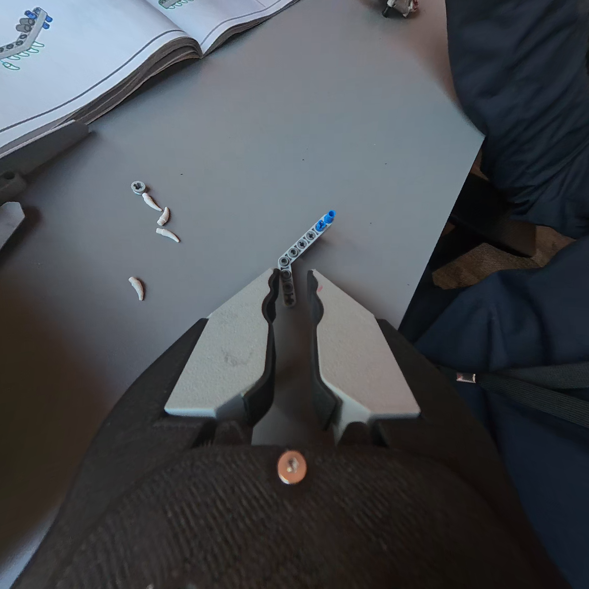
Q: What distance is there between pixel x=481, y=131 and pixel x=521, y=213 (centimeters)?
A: 14.8
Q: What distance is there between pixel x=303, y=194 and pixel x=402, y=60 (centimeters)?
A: 22.7
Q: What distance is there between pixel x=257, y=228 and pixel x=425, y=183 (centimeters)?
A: 16.5
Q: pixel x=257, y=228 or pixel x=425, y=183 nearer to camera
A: pixel x=257, y=228
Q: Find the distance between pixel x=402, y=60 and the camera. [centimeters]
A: 26.9
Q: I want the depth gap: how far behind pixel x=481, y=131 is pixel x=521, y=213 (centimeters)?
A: 7.3
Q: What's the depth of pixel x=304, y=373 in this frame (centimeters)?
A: 14.7
